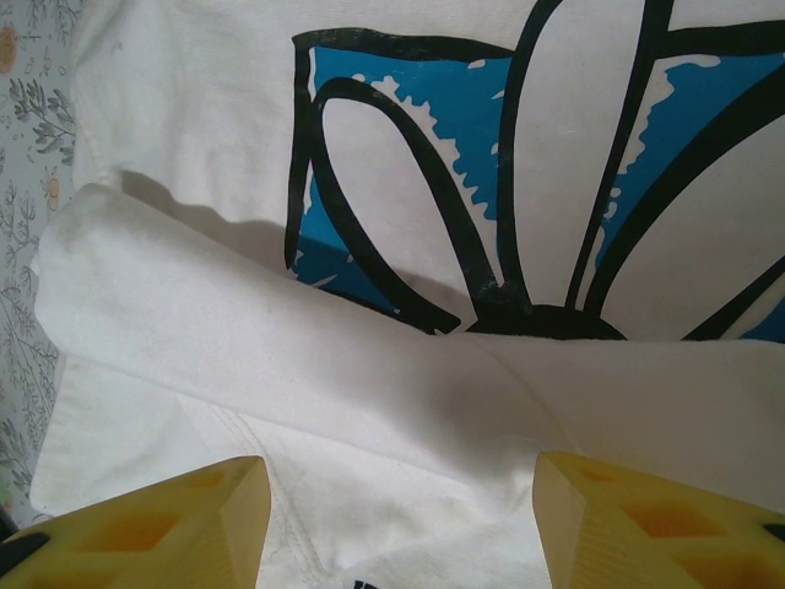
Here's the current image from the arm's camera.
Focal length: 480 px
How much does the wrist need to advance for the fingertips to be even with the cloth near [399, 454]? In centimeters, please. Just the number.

2.5

